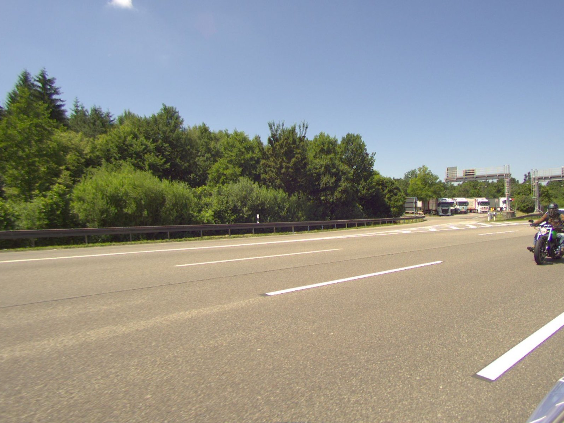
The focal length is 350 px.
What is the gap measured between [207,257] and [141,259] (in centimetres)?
181

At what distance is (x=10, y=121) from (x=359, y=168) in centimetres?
3850

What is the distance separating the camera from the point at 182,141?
4409cm

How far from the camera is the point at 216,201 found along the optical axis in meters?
28.9

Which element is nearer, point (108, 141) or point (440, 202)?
point (108, 141)

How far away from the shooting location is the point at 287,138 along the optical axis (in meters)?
33.8

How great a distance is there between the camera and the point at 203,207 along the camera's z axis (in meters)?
28.1

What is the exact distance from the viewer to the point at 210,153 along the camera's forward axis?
47.5 m

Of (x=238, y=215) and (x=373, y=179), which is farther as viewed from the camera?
(x=373, y=179)

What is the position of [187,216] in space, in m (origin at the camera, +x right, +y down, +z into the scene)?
(-6.83, 0.37, 25.54)

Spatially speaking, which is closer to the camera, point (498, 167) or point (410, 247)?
point (410, 247)

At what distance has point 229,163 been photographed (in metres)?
36.3

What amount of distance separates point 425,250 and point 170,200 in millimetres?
17238

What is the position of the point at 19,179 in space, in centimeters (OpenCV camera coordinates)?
(-1583, -187, 2148)

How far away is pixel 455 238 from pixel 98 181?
2082cm

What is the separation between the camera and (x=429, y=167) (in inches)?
3083

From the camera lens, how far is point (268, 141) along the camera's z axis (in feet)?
109

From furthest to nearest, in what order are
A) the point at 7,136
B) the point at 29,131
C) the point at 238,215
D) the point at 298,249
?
the point at 238,215, the point at 29,131, the point at 7,136, the point at 298,249

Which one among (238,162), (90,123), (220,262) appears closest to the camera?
(220,262)

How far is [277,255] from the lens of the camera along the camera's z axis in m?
10.8

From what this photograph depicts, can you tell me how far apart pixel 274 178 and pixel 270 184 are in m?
0.74

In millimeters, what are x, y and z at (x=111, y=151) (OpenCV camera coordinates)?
(-17622, -6001, 36641)

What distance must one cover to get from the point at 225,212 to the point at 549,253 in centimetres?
2250
